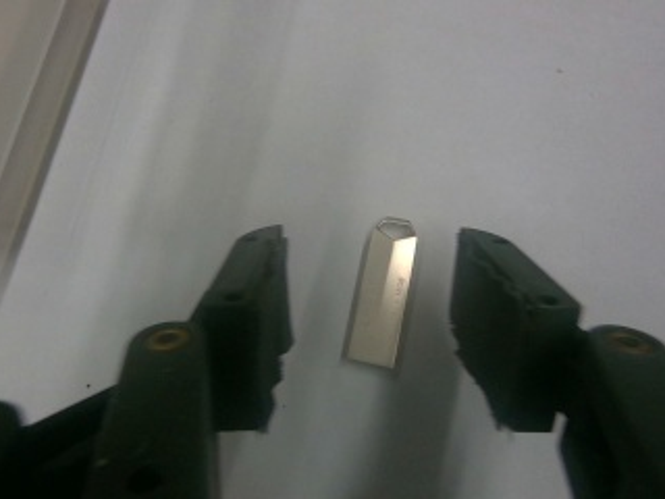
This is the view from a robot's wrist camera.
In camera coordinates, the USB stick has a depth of 12 cm.
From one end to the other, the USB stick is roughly 4 cm.
